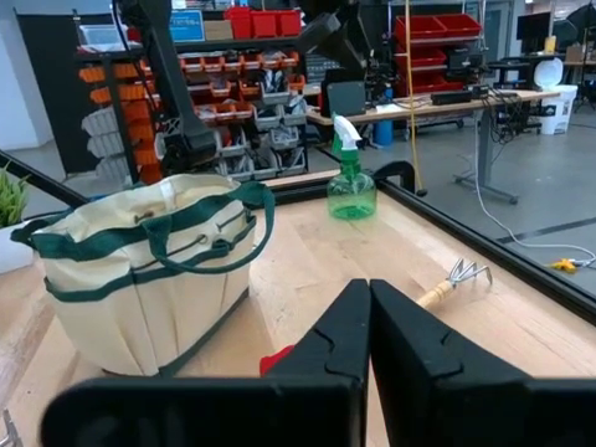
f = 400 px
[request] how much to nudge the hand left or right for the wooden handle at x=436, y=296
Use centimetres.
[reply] right by 10.6 cm
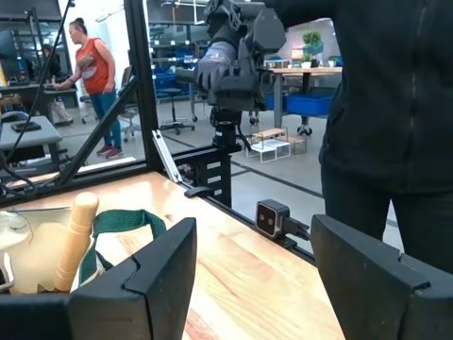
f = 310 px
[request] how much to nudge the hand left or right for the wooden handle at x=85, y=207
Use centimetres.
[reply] left by 11.0 cm
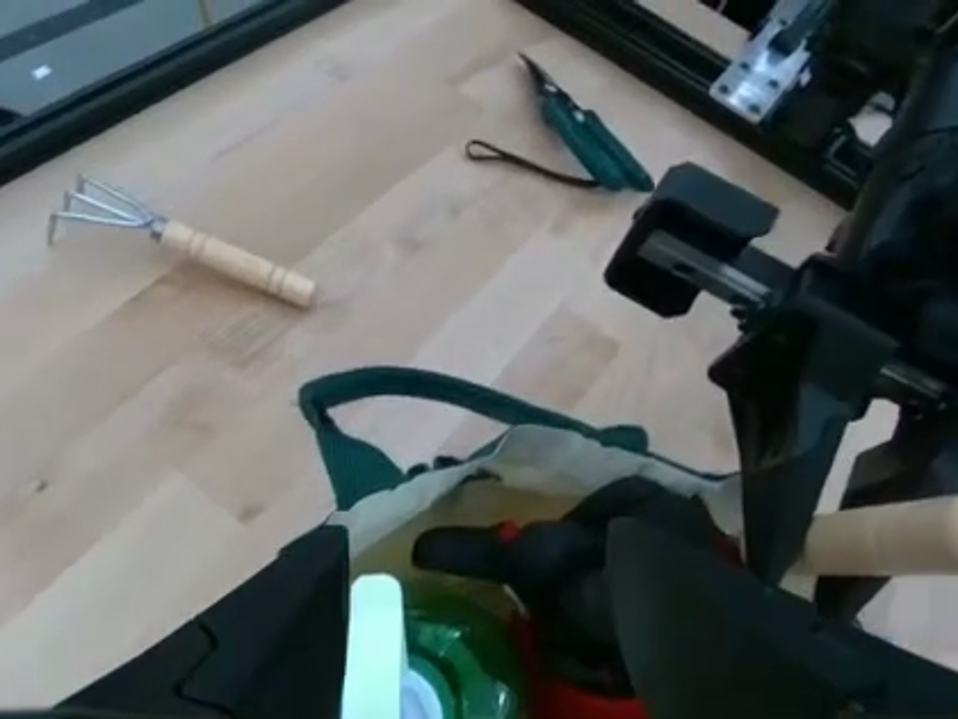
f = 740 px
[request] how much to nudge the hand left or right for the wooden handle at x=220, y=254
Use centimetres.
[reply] left by 11.8 cm
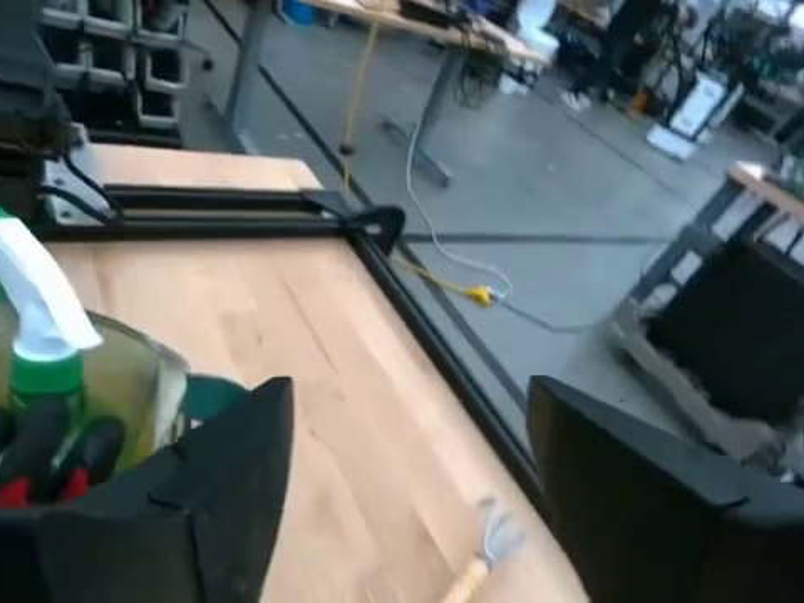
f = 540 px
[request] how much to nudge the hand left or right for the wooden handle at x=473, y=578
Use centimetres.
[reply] right by 7.4 cm
